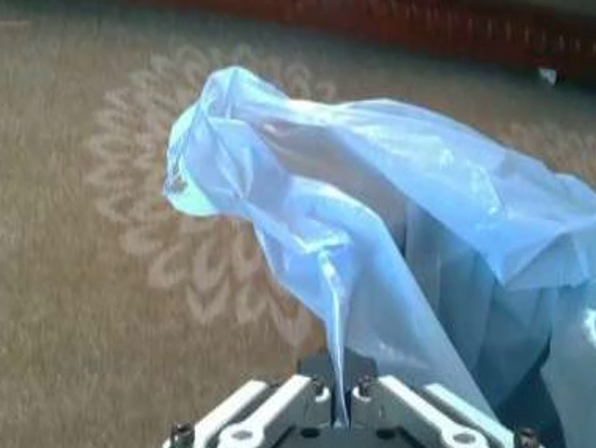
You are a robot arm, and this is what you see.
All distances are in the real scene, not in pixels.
how far is it the spot at (463, 272) to the spot at (16, 236)
A rough figure will do. Use a full sentence.
Answer: In the real scene, the spot at (463, 272) and the spot at (16, 236) are separated by 46 centimeters, point to point.
distance from camera to the spot at (10, 102)? A rough figure will do. Use a full sentence.
Answer: From where the picture was taken, the spot at (10, 102) is about 64 centimeters away.
Is the spot at (35, 428) nearer the camera than the spot at (489, 266), or is it the reverse? Use a full sentence.
Answer: Of the spot at (35, 428) and the spot at (489, 266), the one in front from the camera's view is the spot at (489, 266).
Say how far the spot at (35, 428) is from the spot at (489, 266). A rough figure will do. Use a full sentence.
Answer: The distance of the spot at (35, 428) from the spot at (489, 266) is about 38 centimeters.
Looking at this photo, is the spot at (450, 51) or the spot at (16, 236) farther from where the picture was taken? Use a full sentence.
Answer: Comparing the spot at (16, 236) and the spot at (450, 51), the more distant object is the spot at (450, 51).
Which is nearest the camera out of the spot at (463, 272) and the spot at (173, 310)? Use a full sentence.
Answer: Between the spot at (463, 272) and the spot at (173, 310), the lens is nearest to the spot at (463, 272).
Please compute the straight-line distance between the spot at (10, 102) and the spot at (173, 310). A rough figure will do. Use a full sentence.
Answer: The spot at (10, 102) and the spot at (173, 310) are 31 centimeters apart.
